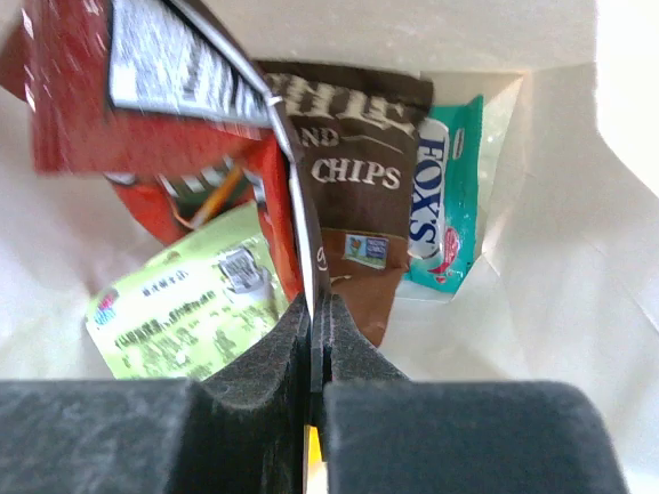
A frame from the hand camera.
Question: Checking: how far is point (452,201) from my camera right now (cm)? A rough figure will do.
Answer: roughly 30 cm

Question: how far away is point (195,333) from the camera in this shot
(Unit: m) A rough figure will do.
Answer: roughly 0.21 m

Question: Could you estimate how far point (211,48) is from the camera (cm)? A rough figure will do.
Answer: roughly 12 cm

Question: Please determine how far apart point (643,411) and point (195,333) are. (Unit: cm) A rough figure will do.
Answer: roughly 27 cm

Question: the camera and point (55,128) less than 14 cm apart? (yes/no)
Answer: yes

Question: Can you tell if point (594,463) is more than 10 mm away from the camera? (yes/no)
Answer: yes

